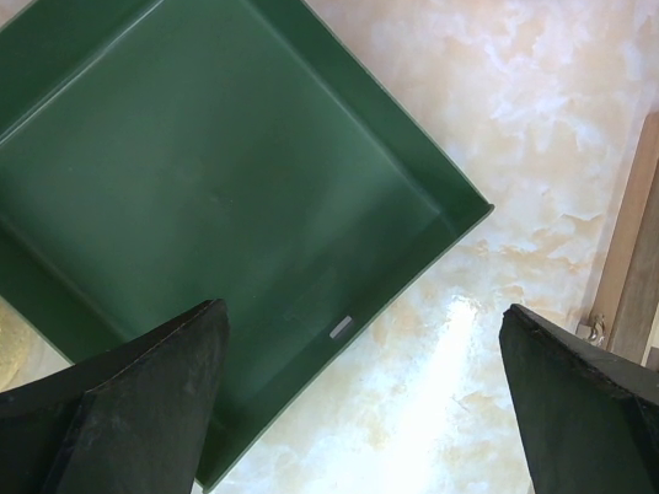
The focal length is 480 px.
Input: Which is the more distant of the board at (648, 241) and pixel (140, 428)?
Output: The board at (648, 241).
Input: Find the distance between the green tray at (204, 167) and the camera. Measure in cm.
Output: The green tray at (204, 167) sits about 26.8 cm away.
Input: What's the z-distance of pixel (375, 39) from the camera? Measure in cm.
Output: The depth is 27.7 cm.
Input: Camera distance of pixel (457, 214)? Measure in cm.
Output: 26.5 cm, roughly.
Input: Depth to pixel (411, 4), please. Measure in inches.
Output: The depth is 11.0 in.
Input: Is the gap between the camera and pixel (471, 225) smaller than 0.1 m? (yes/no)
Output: no
